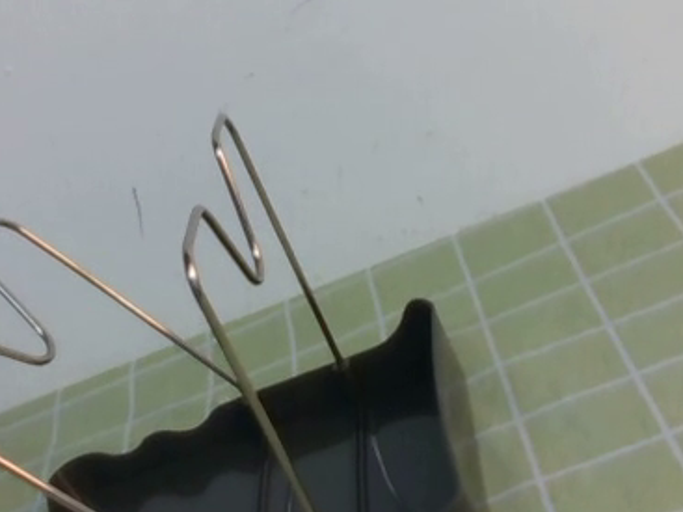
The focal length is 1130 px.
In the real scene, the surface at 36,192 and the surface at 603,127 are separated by 0.304 m, point to point.
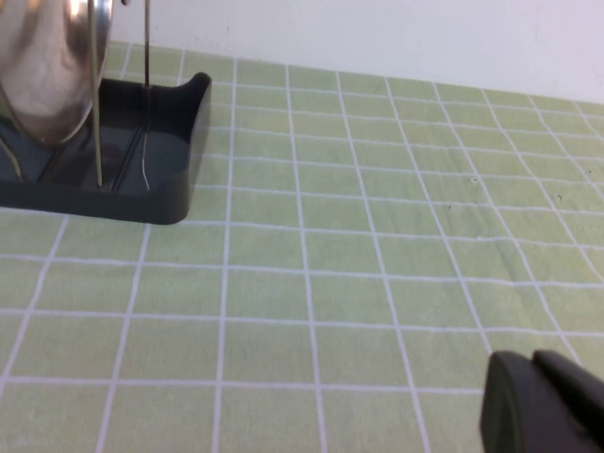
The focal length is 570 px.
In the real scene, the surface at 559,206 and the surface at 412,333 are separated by 0.213 m, point to point.
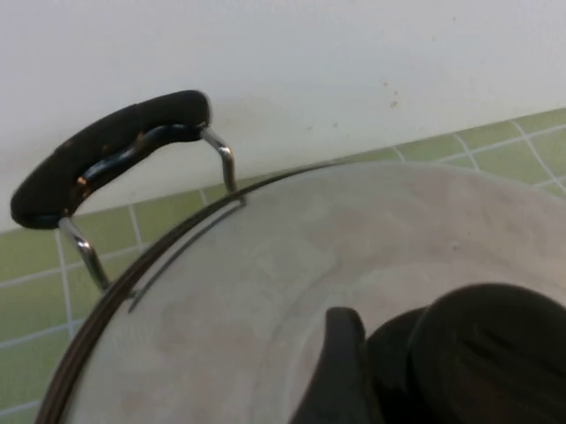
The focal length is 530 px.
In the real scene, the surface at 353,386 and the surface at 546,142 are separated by 0.434 m, point to point.
